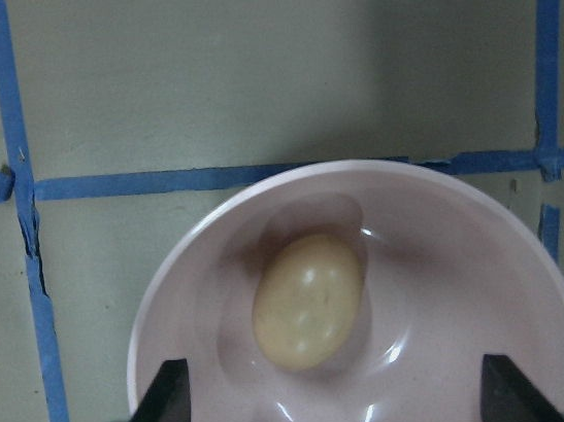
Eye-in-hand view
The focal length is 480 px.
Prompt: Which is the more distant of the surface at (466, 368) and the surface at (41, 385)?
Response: The surface at (41, 385).

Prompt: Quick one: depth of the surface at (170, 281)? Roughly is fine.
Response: 0.16 m.

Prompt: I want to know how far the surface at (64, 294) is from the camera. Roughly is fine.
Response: 0.23 m.

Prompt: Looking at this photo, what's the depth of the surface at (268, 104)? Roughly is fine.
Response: 0.21 m.

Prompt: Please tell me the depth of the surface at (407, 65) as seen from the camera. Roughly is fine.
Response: 0.20 m.

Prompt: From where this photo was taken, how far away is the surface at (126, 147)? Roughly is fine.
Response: 0.21 m.

